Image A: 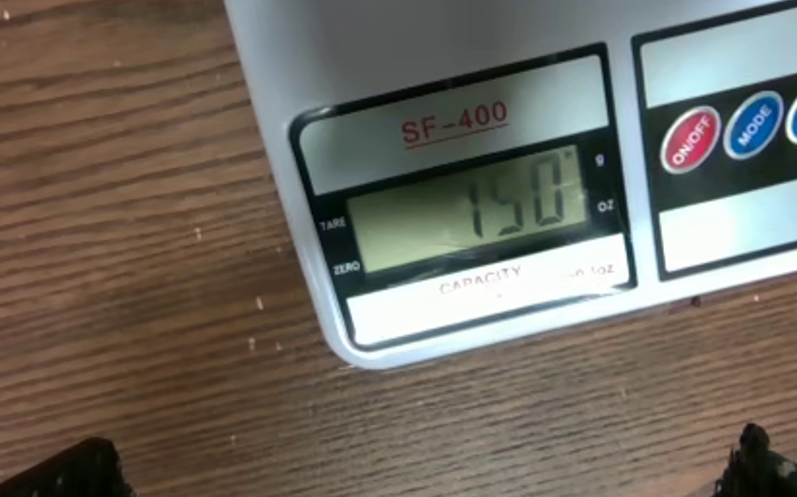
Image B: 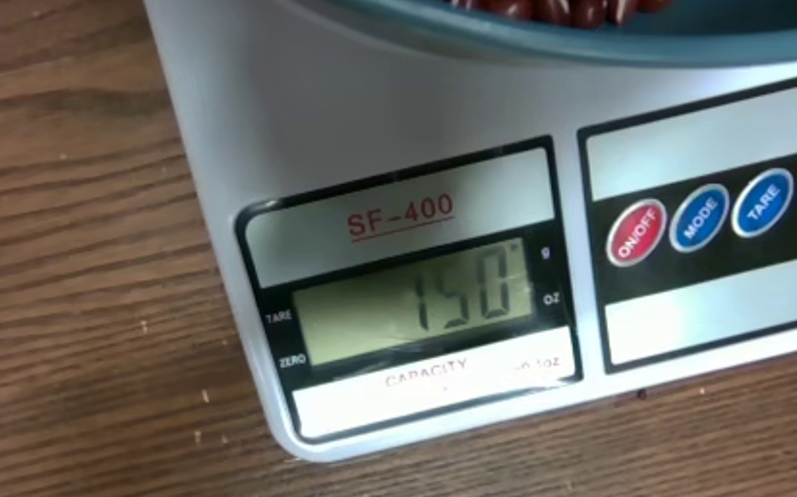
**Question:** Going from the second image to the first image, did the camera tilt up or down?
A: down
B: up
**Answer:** A

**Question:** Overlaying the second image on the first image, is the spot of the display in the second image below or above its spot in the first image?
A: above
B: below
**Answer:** B

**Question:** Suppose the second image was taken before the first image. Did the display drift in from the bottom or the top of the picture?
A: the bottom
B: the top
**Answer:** A

